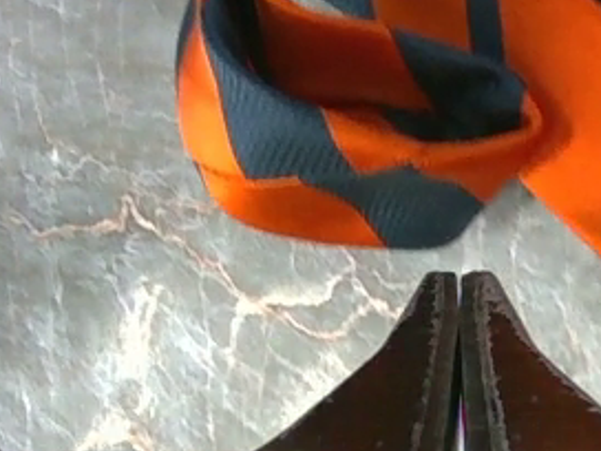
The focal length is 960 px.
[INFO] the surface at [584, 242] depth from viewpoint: 16.5cm
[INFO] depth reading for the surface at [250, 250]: 22.9cm
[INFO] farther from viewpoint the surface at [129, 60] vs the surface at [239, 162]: The surface at [129, 60]
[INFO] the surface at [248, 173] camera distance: 15.2cm
